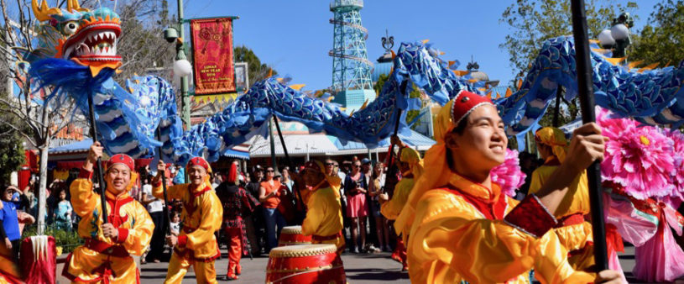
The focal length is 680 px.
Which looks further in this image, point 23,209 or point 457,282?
point 23,209

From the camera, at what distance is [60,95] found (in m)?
5.77

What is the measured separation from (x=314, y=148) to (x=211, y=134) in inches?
815

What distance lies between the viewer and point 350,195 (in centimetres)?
1269

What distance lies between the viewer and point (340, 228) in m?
8.25

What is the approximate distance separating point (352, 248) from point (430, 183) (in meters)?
10.0

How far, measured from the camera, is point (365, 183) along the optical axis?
41.9 feet

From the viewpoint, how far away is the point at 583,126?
2180 mm

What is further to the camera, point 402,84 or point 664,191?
point 402,84

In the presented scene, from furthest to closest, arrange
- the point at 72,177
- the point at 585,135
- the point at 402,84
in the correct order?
the point at 72,177 → the point at 402,84 → the point at 585,135

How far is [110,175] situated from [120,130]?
3.11 ft

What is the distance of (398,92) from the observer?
8.69 meters

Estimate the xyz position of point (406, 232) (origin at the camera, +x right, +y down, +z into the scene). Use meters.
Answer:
(0.32, 0.45, 3.37)

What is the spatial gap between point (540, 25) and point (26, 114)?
14.2m

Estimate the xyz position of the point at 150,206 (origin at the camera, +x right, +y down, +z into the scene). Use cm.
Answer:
(-358, 120, 1276)

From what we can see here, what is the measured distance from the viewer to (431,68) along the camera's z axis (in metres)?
8.30

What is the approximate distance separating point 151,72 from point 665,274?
529 inches

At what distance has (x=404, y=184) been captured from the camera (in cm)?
807

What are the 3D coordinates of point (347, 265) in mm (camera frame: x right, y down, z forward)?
(94, 1962, 10883)

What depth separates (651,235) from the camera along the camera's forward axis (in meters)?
6.84

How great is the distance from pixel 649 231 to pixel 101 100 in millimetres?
5511

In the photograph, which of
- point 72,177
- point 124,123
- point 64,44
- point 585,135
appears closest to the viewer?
point 585,135

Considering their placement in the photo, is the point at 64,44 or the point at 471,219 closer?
the point at 471,219
